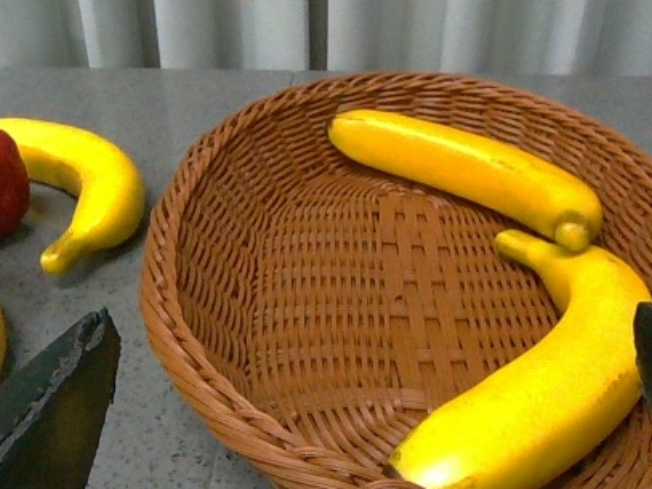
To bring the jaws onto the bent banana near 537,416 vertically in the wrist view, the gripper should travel 109 millimeters down.
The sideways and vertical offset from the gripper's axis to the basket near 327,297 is 3 millimeters to the right and 143 millimeters down.
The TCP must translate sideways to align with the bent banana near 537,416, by 72 millimeters to the right.
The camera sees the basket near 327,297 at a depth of 326 millimeters.
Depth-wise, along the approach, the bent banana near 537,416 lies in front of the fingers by 74 millimeters.
